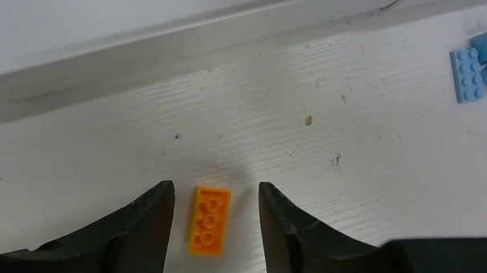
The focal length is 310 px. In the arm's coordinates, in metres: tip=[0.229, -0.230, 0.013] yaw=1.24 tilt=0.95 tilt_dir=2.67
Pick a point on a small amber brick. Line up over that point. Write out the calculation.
Small amber brick: at (209, 225)
Going straight down, the gripper lands at: (219, 188)
Error right in the picture ~ -0.006 m
Error up in the picture ~ -0.018 m
Picture right, in the arm's axes = (cos(yaw), sin(yaw)) = (cos(1.24), sin(1.24)) = (0.325, 0.946)
Picture up, in the arm's axes = (-sin(yaw), cos(yaw)) = (-0.946, 0.325)
Move = error right * picture right + error up * picture up = -0.006 * (0.325, 0.946) + (-0.018) * (-0.946, 0.325) = (0.015, -0.012) m
Goal = tip + move = (0.229, -0.230) + (0.015, -0.012) = (0.244, -0.242) m
Length of the move = sqrt(0.015**2 + (-0.012)**2) = 0.019 m
Lined up to begin with (within 0.02 m)? 0.019 < 0.02, so yes
